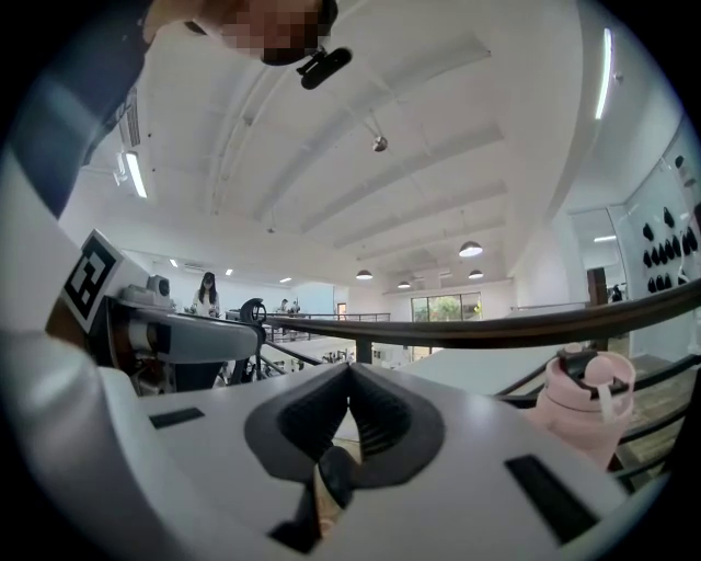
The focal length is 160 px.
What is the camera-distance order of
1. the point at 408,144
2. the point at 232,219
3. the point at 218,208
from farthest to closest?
the point at 232,219 → the point at 218,208 → the point at 408,144

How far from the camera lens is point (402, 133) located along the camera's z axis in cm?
218.0

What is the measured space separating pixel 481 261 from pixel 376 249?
4.384m

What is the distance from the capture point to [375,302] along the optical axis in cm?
703.2

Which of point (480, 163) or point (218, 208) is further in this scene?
point (218, 208)

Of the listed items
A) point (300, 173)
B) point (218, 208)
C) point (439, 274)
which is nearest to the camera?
point (300, 173)

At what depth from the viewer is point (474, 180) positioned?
291.0 centimetres

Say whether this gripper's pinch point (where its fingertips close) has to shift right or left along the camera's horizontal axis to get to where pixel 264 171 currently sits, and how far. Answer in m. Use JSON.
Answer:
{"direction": "left", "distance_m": 1.836}

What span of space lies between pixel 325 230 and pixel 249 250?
2627mm

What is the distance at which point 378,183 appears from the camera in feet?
11.195

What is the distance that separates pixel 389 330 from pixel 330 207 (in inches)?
177.09

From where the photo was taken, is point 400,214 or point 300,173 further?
point 400,214

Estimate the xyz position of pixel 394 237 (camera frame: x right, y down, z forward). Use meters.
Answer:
(1.502, -1.594, 5.643)

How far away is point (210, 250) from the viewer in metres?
3.995

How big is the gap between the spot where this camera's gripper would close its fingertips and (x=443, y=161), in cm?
396.4

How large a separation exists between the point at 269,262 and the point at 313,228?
1876mm

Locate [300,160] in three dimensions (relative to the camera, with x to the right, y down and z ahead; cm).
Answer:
(-101.0, -236.3, 269.6)

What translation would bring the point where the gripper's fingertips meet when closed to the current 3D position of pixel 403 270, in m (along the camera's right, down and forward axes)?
(2.293, -0.585, 7.072)

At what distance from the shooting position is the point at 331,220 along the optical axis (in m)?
4.924

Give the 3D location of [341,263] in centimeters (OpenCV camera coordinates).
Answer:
(-45.9, -73.9, 653.7)

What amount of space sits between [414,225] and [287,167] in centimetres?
390.0

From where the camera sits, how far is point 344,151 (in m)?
2.615

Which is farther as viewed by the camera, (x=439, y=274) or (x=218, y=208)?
(x=439, y=274)

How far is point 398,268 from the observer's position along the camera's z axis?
7215mm

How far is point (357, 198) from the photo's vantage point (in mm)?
3808

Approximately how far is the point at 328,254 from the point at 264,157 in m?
4.108

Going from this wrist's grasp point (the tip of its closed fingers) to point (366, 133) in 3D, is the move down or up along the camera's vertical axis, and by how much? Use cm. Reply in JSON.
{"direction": "up", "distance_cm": 257.4}
